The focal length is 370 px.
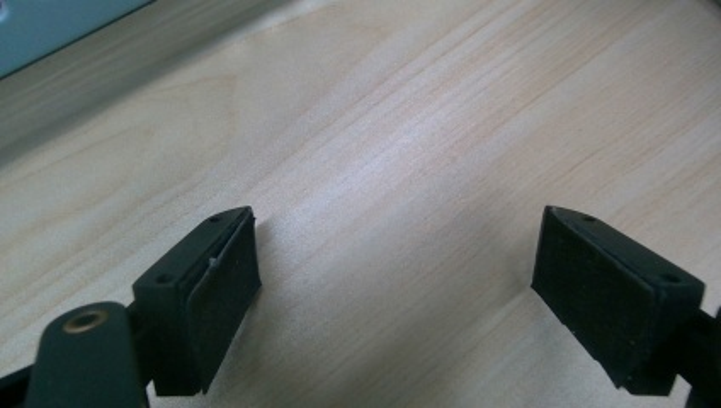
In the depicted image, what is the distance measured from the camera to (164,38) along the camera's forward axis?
0.392 feet

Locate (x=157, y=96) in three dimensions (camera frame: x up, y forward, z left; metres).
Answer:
(0.034, 0.114, 0.064)

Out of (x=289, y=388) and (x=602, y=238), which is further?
(x=289, y=388)

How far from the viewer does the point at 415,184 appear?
0.113m

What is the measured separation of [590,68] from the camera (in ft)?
0.418

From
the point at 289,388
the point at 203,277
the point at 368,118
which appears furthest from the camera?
the point at 368,118

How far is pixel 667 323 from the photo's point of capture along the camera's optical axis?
0.202 ft

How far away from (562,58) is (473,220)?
68 millimetres

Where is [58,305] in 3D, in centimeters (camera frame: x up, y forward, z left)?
(-2.7, 9.8, 8.1)

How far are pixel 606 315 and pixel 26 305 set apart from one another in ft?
0.456

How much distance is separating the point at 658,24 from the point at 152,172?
0.596 feet

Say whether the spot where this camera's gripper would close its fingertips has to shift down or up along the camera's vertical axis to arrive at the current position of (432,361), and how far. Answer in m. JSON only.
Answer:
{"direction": "down", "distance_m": 0.035}

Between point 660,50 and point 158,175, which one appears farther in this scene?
point 660,50

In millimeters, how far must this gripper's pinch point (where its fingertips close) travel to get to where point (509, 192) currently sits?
38

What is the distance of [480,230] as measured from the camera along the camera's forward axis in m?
0.110

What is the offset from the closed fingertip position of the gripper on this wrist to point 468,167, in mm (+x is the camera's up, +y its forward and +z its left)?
(19, 2, -24)

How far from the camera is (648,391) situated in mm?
67

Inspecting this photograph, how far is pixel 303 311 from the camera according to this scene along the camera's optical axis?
10.2 centimetres

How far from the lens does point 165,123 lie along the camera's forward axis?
112mm

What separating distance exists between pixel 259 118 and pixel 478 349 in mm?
94

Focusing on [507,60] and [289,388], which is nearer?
[289,388]

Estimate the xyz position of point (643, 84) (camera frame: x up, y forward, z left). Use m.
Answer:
(0.042, 0.127, -0.098)

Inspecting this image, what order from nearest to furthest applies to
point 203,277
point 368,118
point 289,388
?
point 203,277
point 289,388
point 368,118

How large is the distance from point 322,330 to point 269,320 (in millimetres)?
15

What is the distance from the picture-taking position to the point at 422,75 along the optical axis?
122 millimetres

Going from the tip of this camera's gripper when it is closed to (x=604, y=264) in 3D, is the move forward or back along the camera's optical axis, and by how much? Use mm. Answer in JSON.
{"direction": "back", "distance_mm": 43}
